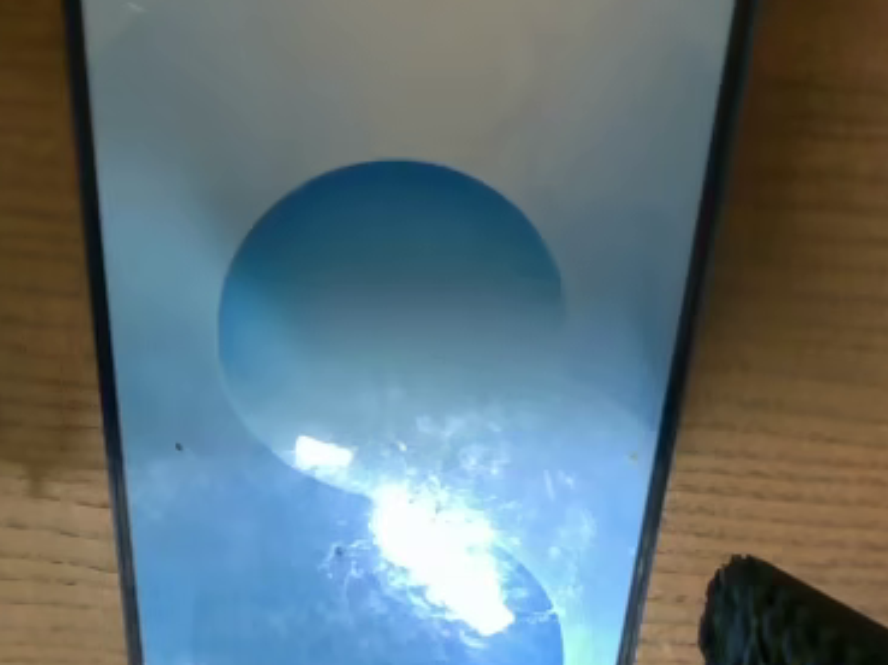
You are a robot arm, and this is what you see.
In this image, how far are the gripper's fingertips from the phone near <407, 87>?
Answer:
0.061 metres
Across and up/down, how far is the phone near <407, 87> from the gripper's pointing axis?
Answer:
0.009 metres right; 0.058 metres up
